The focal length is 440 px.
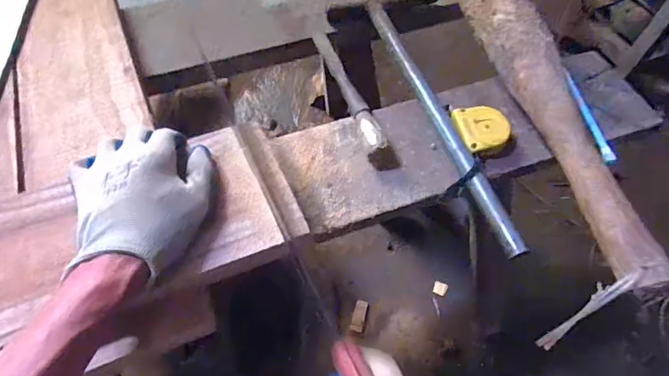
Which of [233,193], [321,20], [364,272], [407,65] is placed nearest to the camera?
[233,193]

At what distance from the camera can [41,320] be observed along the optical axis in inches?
10.85

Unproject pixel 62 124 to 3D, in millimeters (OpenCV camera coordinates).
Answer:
(-295, -69, 478)

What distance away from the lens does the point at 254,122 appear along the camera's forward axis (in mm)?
598

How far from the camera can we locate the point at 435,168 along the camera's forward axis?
1.596 feet

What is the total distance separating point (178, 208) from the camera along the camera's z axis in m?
0.343

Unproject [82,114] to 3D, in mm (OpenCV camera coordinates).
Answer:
(-275, -81, 483)

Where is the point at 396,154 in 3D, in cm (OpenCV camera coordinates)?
(7.0, -3.7, 49.8)

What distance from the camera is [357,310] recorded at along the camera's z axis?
0.877 meters

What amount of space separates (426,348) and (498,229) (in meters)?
0.499

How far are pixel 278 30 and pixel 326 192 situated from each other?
27.0 cm

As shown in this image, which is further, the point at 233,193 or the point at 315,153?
the point at 315,153

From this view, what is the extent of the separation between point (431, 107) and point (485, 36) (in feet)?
0.443

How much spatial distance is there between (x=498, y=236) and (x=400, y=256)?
53.9cm

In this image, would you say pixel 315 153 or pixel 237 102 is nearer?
pixel 315 153

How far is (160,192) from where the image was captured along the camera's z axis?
1.130ft

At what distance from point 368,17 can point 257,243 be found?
393mm

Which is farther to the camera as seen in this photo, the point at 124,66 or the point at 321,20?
the point at 321,20

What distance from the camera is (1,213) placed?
379 millimetres

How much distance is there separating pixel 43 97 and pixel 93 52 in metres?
0.080

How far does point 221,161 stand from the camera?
0.416m

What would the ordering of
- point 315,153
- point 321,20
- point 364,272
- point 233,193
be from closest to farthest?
point 233,193 → point 315,153 → point 321,20 → point 364,272

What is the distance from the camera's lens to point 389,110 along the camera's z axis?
537mm
